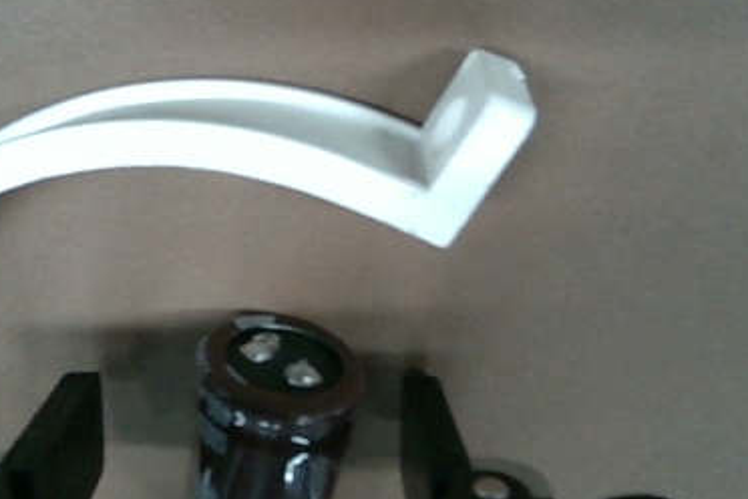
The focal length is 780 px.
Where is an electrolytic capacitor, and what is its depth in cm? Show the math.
Location: (264, 467)
Opposite edges: (197, 462), (335, 483)
Span in pixels = sqrt((335 - 197)^2 + (483 - 462)^2) = 140 px
Actual span: about 2.4 cm
Distance = focal length * actual span / span in pixels = 780 * 2.4 / 140 = 13.4 cm
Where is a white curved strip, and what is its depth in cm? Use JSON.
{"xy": [149, 145], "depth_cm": 11.7}
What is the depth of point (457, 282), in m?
0.147
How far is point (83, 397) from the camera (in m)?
0.146
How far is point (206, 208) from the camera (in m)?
0.146
